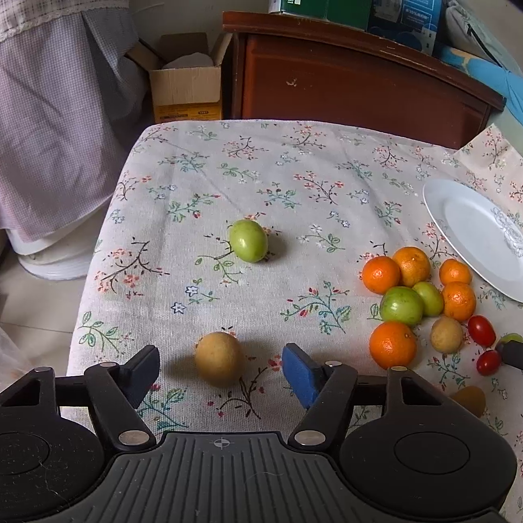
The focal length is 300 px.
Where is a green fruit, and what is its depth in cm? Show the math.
Pixel: (247, 238)
Endpoints: (248, 219), (248, 262)
Apparent size = 262 - 219 = 43 px
Real size ≈ 3.1 cm
Distance from the camera = focal length · real size / apparent size = 300 · 3.1 / 43 = 21.6 cm
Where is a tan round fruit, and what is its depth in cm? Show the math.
Pixel: (218, 351)
Endpoints: (212, 332), (226, 386)
Apparent size = √((226 - 212)² + (386 - 332)²) = 56 px
Real size ≈ 3.0 cm
Distance from the camera = focal length · real size / apparent size = 300 · 3.0 / 56 = 16.1 cm
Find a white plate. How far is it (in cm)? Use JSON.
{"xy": [478, 229], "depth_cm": 26.9}
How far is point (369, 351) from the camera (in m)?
0.180
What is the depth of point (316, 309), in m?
0.198
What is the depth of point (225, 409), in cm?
15.5
